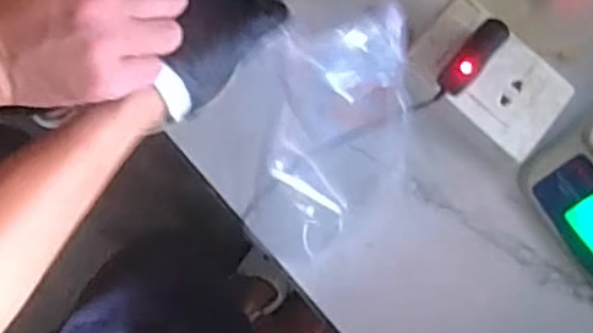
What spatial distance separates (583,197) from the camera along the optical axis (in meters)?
0.563

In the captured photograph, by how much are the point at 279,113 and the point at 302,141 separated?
3.1 centimetres

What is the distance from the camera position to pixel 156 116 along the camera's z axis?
0.452 metres

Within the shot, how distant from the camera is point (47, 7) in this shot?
1.191 feet

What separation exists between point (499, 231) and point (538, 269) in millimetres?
45

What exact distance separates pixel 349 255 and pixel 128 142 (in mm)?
227

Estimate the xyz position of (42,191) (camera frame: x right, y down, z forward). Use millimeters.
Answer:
(-127, 12, 391)

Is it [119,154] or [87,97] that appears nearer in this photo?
[87,97]

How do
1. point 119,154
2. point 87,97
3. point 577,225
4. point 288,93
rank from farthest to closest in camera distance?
point 577,225 > point 288,93 > point 119,154 > point 87,97

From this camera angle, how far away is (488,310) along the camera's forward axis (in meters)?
0.611

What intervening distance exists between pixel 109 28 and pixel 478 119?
28.7 centimetres

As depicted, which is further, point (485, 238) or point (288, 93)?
point (485, 238)

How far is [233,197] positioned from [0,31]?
263 millimetres

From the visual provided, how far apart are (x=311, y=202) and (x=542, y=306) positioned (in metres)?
0.214

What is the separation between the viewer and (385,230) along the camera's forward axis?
1.977ft

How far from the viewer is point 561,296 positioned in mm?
596

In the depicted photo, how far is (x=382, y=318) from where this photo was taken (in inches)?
24.14

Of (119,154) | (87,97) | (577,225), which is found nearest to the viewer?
(87,97)

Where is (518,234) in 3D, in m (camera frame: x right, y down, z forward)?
(0.185, 0.057, 0.598)

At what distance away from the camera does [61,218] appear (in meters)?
0.411

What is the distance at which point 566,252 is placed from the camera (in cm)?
58.4

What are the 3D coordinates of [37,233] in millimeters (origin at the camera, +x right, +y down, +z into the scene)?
(-129, 33, 392)

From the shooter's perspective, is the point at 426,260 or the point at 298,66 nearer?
the point at 298,66
